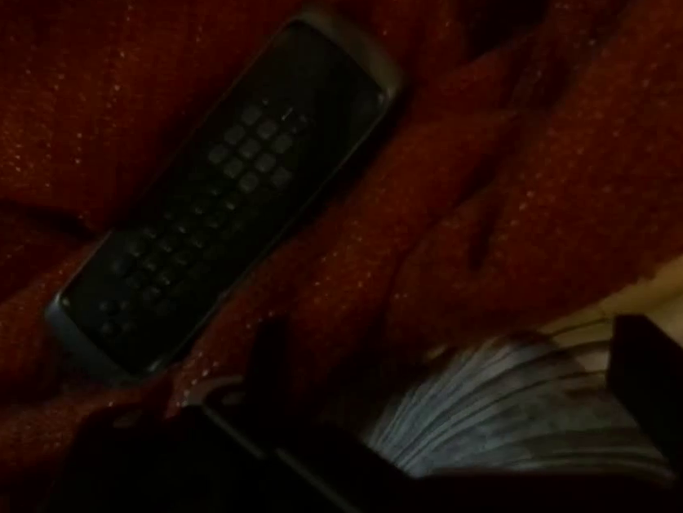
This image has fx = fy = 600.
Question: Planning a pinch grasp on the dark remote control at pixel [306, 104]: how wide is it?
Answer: roughly 47 mm

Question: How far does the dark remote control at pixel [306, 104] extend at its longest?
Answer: roughly 153 mm

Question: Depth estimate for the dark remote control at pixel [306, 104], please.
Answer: roughly 202 mm

